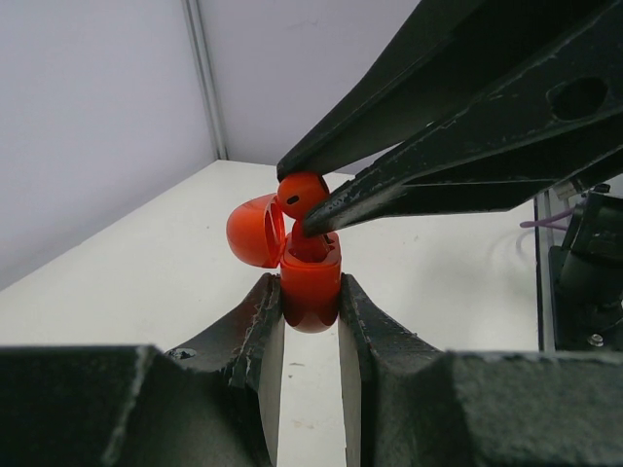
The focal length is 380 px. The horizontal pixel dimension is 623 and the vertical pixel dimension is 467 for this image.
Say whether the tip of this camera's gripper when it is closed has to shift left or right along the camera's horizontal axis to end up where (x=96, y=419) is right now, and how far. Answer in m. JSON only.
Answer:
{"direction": "left", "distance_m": 0.018}

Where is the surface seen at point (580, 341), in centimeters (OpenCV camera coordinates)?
(28.8, 11.2, 40.4)

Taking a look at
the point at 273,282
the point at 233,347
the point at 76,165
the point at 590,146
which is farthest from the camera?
the point at 76,165

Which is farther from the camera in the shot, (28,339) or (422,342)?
(28,339)

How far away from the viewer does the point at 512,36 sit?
0.10 metres

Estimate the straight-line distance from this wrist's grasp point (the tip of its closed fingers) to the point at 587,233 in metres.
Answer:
0.37

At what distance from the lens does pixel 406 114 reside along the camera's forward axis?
0.11 m

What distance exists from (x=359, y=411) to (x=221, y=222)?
638 mm

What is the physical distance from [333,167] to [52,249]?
26.66 inches

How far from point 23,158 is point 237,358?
26.59 inches

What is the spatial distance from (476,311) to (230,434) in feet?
1.47

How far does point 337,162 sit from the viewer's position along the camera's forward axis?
0.13 metres

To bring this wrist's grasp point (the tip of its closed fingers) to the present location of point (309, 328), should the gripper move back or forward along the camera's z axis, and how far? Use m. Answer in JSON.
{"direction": "back", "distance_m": 0.022}

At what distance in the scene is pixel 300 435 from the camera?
342mm

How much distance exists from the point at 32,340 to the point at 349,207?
0.52m

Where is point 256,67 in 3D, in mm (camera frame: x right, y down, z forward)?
(-121, -370, 829)

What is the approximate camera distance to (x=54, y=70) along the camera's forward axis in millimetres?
593

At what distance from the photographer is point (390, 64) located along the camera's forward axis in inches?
3.96

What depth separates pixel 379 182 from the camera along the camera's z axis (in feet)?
0.34

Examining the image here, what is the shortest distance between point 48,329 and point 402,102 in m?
0.54

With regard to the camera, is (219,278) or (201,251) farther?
(201,251)

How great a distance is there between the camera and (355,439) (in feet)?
0.26

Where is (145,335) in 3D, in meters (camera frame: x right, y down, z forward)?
(-0.202, 0.119, 0.461)

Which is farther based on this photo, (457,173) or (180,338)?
(180,338)

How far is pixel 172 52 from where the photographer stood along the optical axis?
796mm

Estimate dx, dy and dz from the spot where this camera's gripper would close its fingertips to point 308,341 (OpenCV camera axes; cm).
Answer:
(-0.4, 10.0, 28.6)

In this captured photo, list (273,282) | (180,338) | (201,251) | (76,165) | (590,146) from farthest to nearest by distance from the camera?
(76,165), (201,251), (180,338), (273,282), (590,146)
